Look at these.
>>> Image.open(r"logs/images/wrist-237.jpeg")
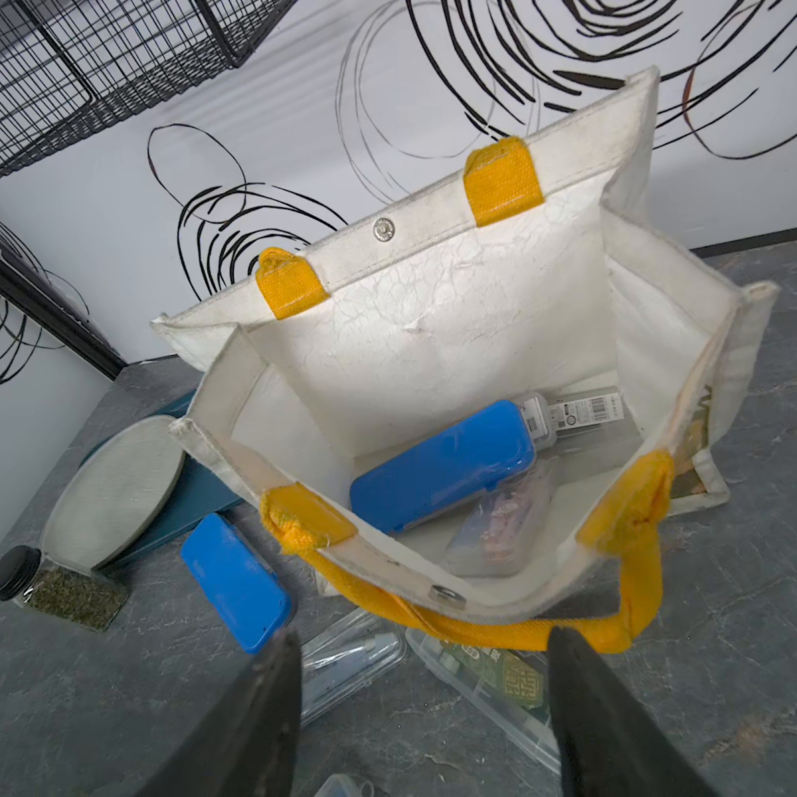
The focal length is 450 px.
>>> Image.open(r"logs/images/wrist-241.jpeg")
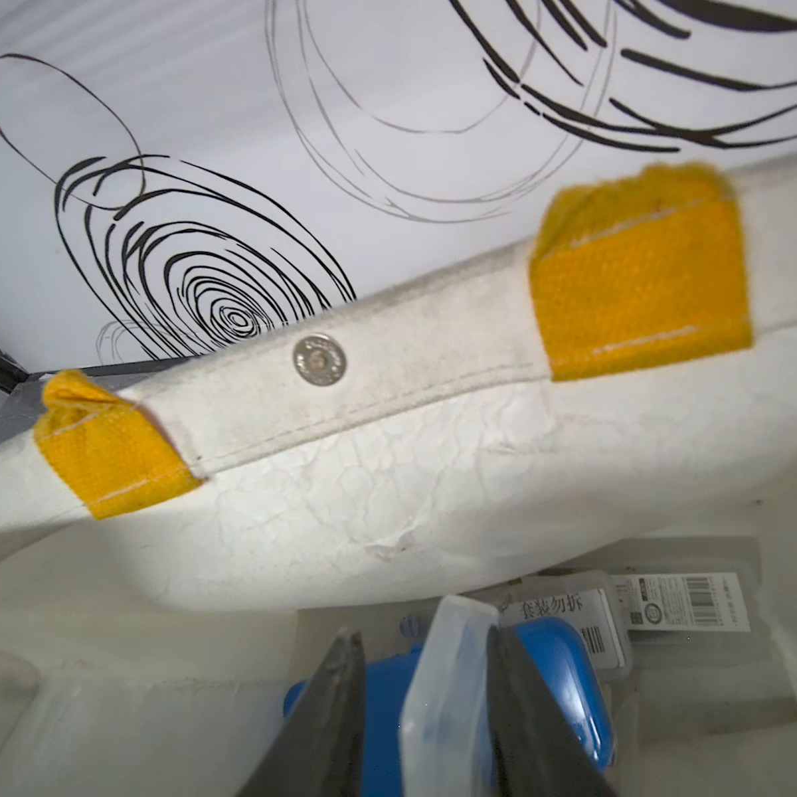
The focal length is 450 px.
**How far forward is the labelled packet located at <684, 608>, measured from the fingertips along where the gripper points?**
About 3.4 inches

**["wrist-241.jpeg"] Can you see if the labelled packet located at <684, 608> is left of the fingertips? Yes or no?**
No

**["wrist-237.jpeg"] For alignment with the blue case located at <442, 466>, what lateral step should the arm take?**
Right 0.4 inches

